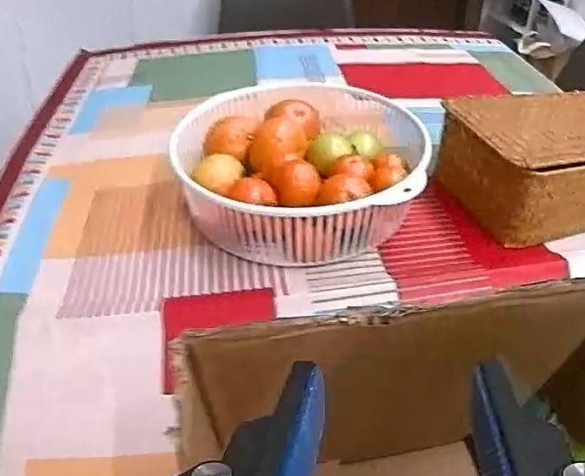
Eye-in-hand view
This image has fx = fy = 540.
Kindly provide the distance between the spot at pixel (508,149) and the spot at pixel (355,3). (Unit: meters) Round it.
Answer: 2.02 m
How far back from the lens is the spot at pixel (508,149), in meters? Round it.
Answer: 0.46 m
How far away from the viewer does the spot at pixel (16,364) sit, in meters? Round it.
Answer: 0.40 m
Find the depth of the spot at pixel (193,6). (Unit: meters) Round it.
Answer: 1.71 m
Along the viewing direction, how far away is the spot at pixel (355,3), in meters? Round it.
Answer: 2.23 m
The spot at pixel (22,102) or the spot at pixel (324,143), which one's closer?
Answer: the spot at pixel (324,143)
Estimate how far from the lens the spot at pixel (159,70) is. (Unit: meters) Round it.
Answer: 0.88 m
